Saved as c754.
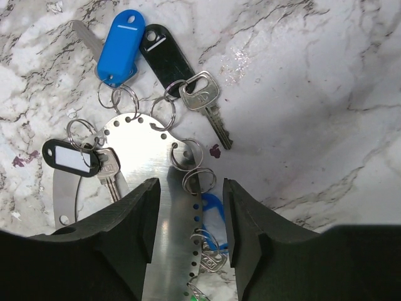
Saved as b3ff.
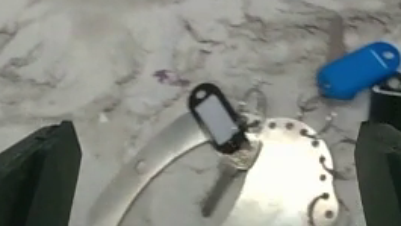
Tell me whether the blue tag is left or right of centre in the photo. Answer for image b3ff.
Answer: right
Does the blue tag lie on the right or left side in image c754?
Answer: left
